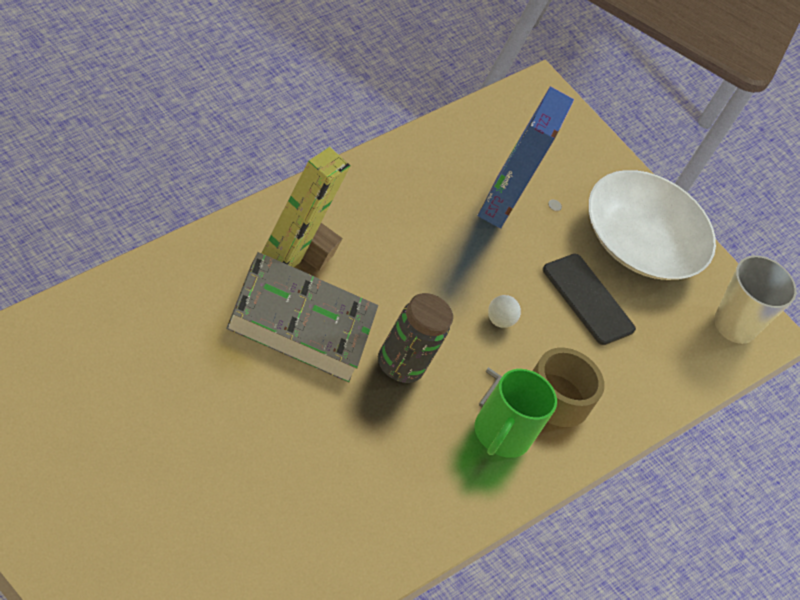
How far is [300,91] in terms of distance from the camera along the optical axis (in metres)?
5.102

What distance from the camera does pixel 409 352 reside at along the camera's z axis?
361.6cm

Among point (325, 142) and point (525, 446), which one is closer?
point (525, 446)

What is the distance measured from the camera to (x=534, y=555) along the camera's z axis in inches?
182.39

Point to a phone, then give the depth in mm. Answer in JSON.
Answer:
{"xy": [589, 299], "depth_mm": 3867}

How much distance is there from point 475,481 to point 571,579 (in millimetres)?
1061

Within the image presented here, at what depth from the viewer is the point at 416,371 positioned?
11.959 ft

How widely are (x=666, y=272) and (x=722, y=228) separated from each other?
1.346 m

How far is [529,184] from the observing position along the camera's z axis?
3.976 m

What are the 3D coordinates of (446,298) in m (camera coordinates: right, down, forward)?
(0.061, -0.002, 3.786)

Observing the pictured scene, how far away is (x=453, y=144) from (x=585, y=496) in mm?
975

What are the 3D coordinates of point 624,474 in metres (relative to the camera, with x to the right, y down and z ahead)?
(0.376, 0.292, 4.811)

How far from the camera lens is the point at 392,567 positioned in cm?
347.6

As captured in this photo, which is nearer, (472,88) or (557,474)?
(557,474)

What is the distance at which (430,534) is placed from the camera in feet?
11.578

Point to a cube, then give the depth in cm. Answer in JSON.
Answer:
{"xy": [322, 247], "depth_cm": 371.0}

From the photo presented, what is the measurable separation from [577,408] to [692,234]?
0.429 m

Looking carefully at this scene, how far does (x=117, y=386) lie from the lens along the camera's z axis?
3498 millimetres

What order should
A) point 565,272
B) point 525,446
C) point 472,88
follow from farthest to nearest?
point 472,88 → point 565,272 → point 525,446
